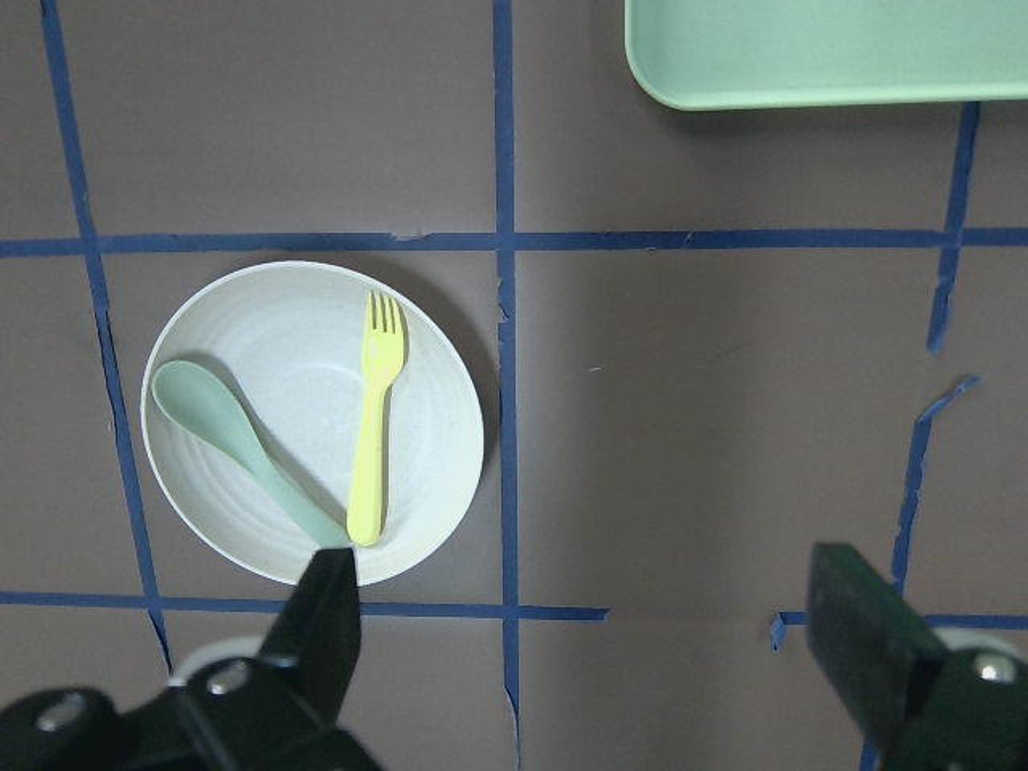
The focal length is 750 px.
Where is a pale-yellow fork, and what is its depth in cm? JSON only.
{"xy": [373, 421], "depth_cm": 43.6}
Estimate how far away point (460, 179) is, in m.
0.402
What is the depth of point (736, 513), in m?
0.450
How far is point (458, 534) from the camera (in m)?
0.468
